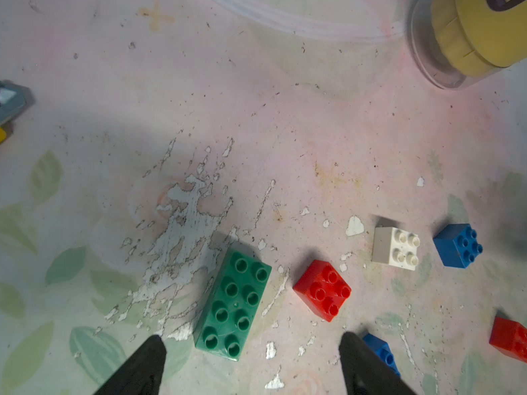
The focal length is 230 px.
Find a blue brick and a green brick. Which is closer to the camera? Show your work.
Blue brick: pixel (458, 246), depth ≈ 22.2 cm
Green brick: pixel (222, 330), depth ≈ 14.8 cm
Comparison: 14.8 < 22.2
Answer: green brick
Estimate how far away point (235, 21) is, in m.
0.190
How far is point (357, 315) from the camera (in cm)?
20.3
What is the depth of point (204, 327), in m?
0.145
